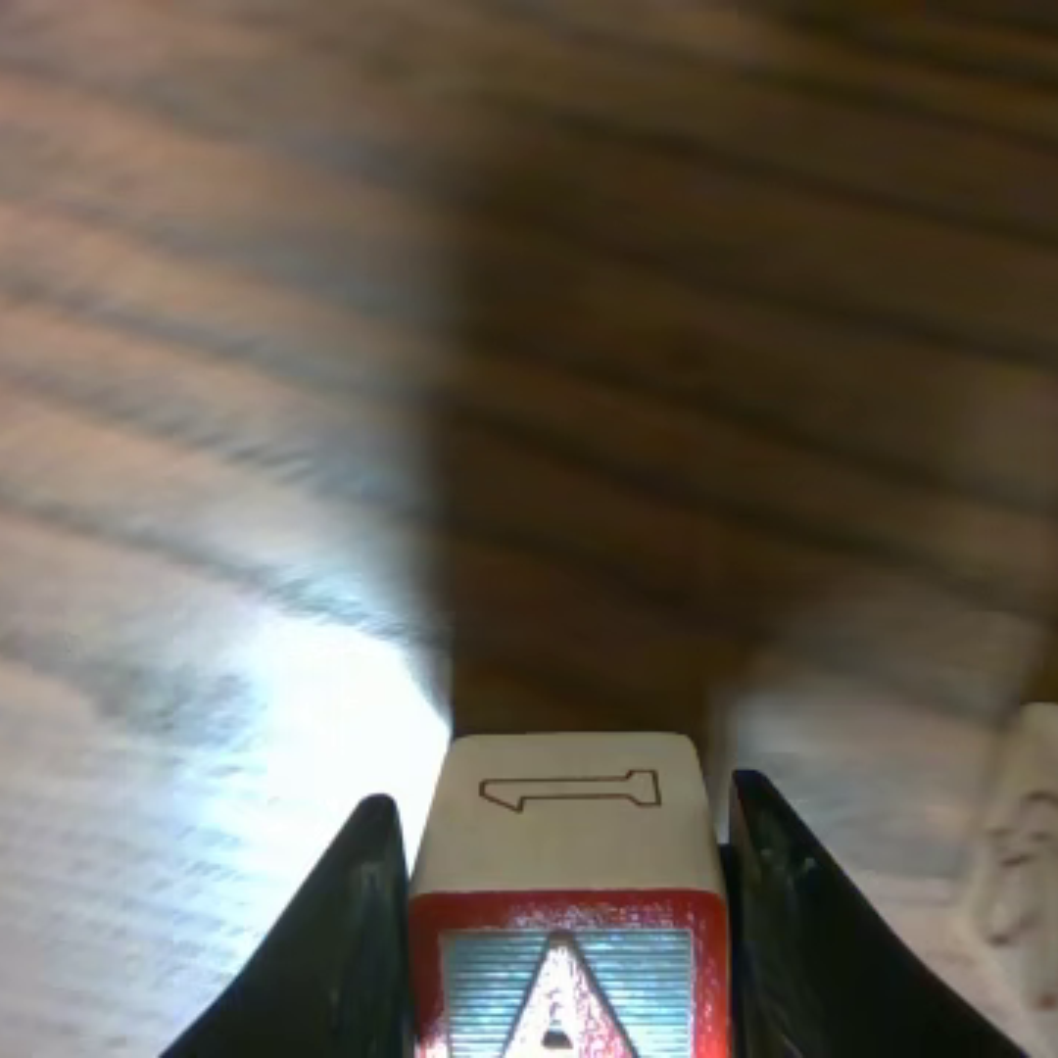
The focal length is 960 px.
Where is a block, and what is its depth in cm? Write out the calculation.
Position in the image: (571, 953)
Endpoints: (412, 896), (724, 896)
Size in the image = 724 − 412 = 312 px
Real size ≈ 2.6 cm
Distance from the camera = focal length × real size ÷ size in the image = 960 × 2.6 ÷ 312 = 8.0 cm
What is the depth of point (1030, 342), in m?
0.100
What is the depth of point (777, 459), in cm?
10.5
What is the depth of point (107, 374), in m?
0.106
